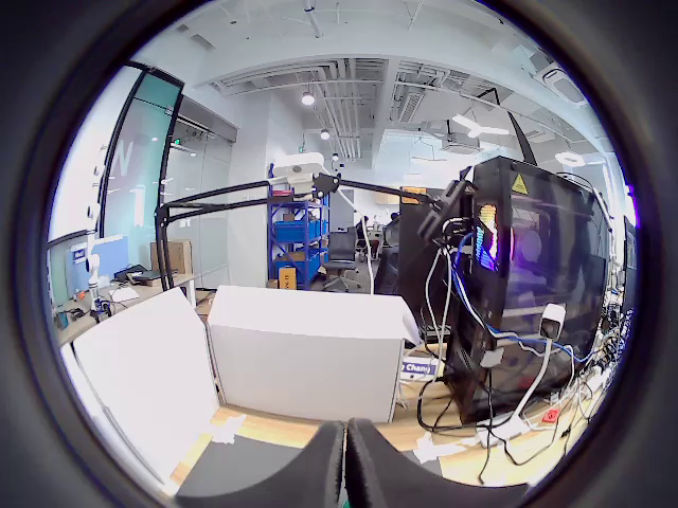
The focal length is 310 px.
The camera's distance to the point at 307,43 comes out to six feet.
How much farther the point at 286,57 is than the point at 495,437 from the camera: five feet.
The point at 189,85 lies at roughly seven feet from the camera.
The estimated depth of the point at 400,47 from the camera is six feet.
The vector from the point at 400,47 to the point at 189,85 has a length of seven feet.
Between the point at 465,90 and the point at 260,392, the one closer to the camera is the point at 260,392.
